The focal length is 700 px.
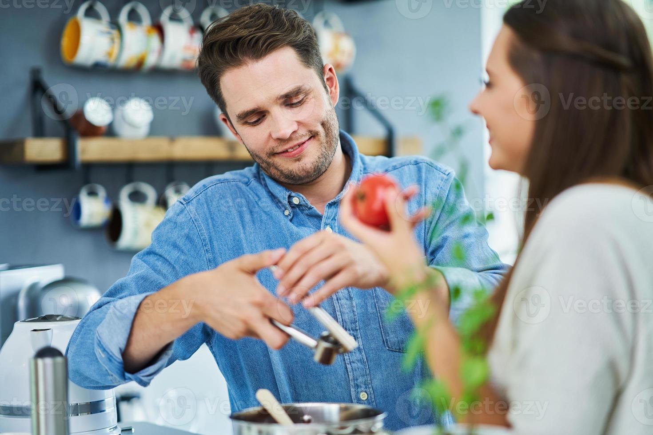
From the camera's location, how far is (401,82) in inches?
130

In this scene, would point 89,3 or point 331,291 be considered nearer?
point 331,291

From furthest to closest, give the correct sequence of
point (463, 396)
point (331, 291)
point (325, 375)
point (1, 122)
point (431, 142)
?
1. point (431, 142)
2. point (1, 122)
3. point (325, 375)
4. point (331, 291)
5. point (463, 396)

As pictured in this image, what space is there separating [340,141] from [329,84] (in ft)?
0.44

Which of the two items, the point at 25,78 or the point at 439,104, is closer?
the point at 439,104

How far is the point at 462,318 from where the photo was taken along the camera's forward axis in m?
0.66

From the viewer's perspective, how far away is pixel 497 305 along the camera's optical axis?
851 millimetres

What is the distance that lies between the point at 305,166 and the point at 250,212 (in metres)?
0.17

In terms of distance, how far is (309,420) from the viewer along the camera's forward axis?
0.91m

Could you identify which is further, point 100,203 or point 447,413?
point 100,203

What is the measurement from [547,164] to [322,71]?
2.54ft

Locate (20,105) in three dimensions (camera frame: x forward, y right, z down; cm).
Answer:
(234, -102, -37)

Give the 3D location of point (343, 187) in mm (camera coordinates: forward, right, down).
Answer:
(1537, 38, -65)

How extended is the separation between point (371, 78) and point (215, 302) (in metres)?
2.30

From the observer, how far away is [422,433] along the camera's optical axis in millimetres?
696

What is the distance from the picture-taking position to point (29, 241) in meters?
2.38

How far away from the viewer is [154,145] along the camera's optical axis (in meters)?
2.42

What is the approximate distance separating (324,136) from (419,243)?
30 centimetres

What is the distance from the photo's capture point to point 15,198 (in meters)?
2.34

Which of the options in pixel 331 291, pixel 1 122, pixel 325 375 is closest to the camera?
pixel 331 291

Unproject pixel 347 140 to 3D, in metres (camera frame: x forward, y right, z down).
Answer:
(1.61, 0.05, -0.18)

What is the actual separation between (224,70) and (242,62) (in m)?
0.05

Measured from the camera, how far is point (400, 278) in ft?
2.56
